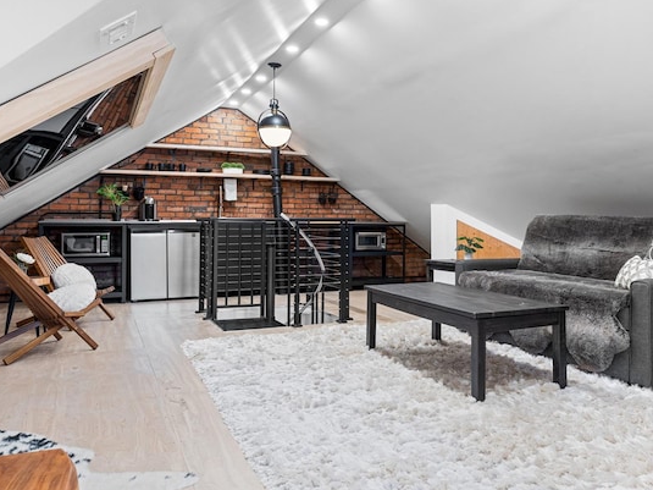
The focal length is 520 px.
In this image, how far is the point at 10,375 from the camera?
319 cm

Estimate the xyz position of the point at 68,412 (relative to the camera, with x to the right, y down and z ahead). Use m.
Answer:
(-1.25, 0.82, 2.58)

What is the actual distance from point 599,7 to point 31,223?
6225mm

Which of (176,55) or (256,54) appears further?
(256,54)

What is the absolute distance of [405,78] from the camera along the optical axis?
4319mm

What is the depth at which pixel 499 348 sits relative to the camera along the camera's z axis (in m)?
3.74

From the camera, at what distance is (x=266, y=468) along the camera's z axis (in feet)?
6.45

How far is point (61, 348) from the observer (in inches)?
152

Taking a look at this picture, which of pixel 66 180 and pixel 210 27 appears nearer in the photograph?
pixel 210 27

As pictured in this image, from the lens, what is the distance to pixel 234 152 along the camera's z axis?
282 inches

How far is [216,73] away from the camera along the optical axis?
4.46 m

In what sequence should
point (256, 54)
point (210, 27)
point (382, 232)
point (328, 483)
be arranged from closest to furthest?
point (328, 483)
point (210, 27)
point (256, 54)
point (382, 232)

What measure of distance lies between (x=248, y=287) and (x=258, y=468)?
462cm

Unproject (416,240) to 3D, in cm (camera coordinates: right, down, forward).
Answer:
(134, -7, 772)

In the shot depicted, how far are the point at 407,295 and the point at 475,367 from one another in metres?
0.78

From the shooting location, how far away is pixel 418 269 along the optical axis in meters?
8.00

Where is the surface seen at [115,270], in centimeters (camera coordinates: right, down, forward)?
(-262, 32, 656)

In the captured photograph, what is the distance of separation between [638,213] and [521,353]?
180 centimetres

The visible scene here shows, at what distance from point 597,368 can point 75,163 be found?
165 inches

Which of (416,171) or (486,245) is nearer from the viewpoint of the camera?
(416,171)

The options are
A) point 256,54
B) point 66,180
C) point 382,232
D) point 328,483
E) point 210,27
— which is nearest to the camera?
point 328,483

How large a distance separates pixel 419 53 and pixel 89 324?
3677 mm

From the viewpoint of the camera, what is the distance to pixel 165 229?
6170 mm
